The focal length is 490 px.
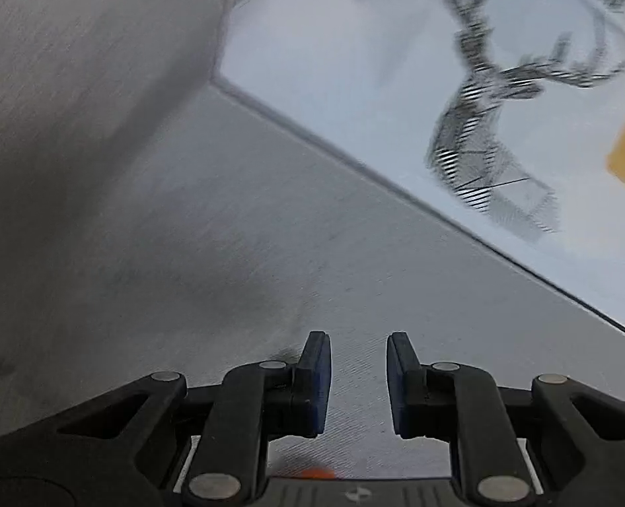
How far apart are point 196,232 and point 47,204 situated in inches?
3.63

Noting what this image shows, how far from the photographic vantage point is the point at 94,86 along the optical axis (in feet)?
0.496

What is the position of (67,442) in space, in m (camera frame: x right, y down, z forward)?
(-0.040, 0.031, 0.069)

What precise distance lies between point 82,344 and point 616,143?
16.21 inches

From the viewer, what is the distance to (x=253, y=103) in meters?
0.288

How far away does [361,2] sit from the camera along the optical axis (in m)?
0.335

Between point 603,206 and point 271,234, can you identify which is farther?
point 603,206

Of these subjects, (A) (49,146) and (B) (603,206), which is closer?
(A) (49,146)

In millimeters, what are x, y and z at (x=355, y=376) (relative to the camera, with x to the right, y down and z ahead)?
(21, 65, 251)

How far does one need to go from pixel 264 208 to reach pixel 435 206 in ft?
0.390

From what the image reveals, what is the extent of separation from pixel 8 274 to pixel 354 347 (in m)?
0.173

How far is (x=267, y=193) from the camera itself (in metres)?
0.273

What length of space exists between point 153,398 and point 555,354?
301 millimetres

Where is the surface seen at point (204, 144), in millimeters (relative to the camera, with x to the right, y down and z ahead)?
(-61, -60, 265)

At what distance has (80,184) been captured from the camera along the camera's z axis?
185mm

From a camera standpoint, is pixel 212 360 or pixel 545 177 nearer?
pixel 212 360

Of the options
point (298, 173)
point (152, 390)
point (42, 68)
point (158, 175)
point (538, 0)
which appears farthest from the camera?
point (538, 0)

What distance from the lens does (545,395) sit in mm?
85

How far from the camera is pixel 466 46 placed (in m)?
0.338

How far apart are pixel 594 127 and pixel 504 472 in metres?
0.376

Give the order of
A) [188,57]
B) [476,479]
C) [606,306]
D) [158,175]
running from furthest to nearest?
[606,306] → [158,175] → [188,57] → [476,479]

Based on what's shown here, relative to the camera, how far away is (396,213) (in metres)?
0.304

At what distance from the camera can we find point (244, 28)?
0.279 meters
